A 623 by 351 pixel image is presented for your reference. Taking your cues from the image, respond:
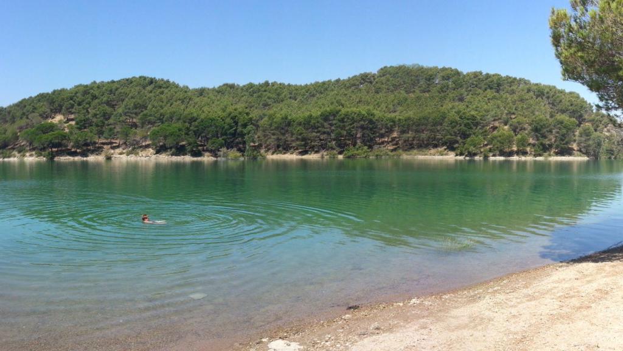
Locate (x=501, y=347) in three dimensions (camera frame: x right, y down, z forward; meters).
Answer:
(3.26, 2.95, 7.94)

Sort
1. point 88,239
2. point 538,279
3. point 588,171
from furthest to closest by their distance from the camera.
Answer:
point 588,171, point 88,239, point 538,279

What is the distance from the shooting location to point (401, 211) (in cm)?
2912

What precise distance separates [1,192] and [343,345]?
136 feet

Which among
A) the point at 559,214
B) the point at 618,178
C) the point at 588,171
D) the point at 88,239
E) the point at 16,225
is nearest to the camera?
the point at 88,239

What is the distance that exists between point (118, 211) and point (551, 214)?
2661cm

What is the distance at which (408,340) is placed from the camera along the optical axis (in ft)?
28.4

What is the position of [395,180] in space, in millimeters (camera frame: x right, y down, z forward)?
(9665, 597, 53375)

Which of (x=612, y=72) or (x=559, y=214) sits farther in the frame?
(x=559, y=214)

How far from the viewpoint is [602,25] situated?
13391mm

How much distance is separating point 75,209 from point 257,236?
14491mm

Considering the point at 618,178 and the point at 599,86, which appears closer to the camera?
the point at 599,86

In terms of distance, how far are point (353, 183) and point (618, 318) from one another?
137ft

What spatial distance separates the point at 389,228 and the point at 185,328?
578 inches

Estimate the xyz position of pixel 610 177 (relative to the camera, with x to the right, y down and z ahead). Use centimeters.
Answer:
(3942, 28, 6091)

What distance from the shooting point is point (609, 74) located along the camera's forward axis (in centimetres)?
1431

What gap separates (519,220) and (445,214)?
419cm

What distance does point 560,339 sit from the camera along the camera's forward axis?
8.01 meters

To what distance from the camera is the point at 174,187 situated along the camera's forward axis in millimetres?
44969

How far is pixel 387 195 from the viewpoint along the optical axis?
37906mm

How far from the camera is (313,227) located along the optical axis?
23.6 meters

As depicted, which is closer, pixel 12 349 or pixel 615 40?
pixel 12 349

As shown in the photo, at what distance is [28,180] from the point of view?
54.2 meters
